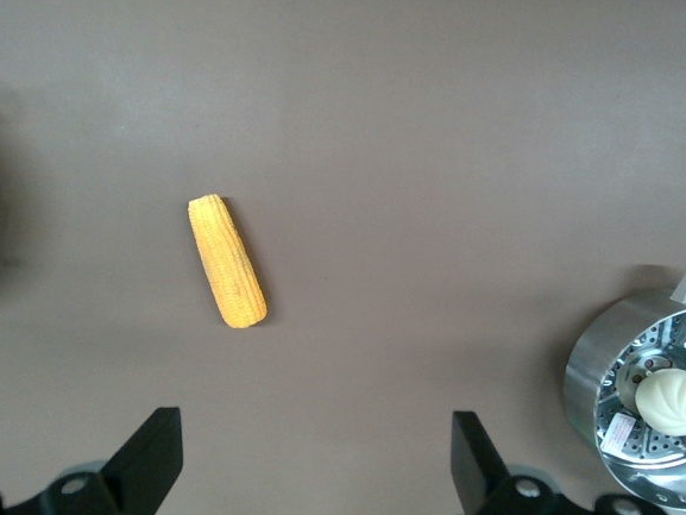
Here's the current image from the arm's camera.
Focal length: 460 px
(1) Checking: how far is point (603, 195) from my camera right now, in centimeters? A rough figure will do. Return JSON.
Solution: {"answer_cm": 53}
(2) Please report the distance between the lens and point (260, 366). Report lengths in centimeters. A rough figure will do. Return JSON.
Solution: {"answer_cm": 57}
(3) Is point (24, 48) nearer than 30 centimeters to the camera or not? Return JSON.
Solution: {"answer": false}
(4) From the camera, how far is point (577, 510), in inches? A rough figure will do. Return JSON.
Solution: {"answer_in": 4}
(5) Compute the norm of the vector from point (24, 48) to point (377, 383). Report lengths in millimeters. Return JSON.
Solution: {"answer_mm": 559}
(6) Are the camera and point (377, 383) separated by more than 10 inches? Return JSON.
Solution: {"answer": true}
